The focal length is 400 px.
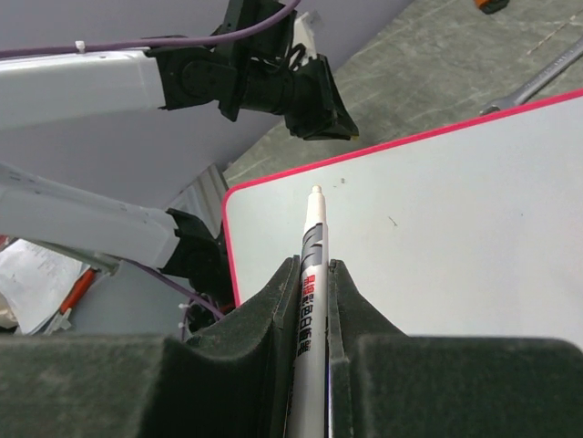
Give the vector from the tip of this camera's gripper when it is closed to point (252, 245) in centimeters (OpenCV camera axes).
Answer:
(-4.8, 1.0, 26.4)

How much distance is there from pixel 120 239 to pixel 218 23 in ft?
1.318

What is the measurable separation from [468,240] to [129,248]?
0.360m

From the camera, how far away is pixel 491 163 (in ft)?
0.988

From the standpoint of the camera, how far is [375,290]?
348mm

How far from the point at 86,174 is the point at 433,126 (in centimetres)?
60.6

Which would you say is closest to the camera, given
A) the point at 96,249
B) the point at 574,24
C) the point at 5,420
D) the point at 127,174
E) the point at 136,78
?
the point at 5,420

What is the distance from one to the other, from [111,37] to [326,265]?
2.073 ft

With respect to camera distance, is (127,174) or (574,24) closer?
(574,24)

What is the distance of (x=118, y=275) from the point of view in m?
0.835

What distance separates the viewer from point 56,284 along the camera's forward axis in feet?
3.110

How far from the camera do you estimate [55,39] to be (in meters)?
0.602

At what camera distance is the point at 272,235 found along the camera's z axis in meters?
0.402

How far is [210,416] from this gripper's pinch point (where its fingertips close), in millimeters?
99

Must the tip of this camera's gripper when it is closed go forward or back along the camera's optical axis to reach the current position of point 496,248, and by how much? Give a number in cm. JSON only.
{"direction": "forward", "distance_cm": 15.0}

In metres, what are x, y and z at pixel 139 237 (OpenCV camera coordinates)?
(-0.170, 0.021, 0.466)

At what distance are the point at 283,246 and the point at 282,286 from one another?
0.923 feet

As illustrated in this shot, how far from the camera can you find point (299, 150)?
2.276ft

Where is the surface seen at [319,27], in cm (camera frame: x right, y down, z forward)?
(5.1, -34.6, 71.0)

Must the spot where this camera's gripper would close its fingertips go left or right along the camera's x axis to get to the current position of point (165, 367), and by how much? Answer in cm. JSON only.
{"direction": "left", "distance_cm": 2.1}

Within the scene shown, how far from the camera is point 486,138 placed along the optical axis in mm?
303

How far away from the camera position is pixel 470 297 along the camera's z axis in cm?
30.9

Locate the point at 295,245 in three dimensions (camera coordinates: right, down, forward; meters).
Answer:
(0.005, 0.025, 0.388)

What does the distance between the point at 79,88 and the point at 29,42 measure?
1.059ft

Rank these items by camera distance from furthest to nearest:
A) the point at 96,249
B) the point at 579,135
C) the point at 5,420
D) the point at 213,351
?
the point at 96,249 → the point at 579,135 → the point at 213,351 → the point at 5,420

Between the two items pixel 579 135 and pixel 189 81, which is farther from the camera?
pixel 189 81

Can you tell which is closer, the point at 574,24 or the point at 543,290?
the point at 543,290
